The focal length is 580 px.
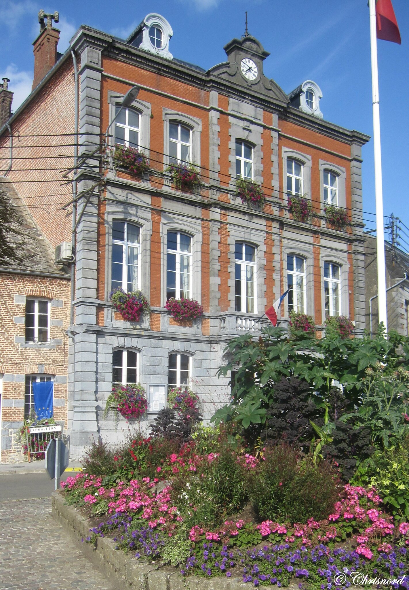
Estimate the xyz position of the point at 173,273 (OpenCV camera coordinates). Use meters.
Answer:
(-1.06, -0.76, 20.05)

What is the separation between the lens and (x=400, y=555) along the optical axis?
5.27m

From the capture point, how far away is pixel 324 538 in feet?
18.8

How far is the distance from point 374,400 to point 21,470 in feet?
37.4

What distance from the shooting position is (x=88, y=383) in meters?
16.9

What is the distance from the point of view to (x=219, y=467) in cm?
672

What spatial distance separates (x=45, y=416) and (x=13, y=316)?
3176 millimetres

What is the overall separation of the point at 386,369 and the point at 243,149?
16.2 m

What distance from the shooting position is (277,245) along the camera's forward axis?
22719mm

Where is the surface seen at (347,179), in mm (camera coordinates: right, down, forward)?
(6541, -5268, 26422)

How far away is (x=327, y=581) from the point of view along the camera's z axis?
5172 millimetres

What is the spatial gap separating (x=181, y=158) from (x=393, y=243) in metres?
12.9

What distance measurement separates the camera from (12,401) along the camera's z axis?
17.0 meters

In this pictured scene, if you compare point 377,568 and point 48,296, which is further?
point 48,296

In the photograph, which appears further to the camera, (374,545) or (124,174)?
(124,174)

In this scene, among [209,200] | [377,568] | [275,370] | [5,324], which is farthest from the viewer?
[209,200]

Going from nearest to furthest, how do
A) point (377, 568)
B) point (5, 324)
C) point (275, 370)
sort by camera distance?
point (377, 568), point (275, 370), point (5, 324)

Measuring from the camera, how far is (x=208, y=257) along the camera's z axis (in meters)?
20.6

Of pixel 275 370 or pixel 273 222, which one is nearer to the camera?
pixel 275 370

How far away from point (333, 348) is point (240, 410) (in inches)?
58.8

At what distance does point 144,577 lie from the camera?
577 centimetres

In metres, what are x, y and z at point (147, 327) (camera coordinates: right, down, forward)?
(-1.83, 1.03, 18.58)

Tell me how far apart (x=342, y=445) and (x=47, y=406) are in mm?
12613
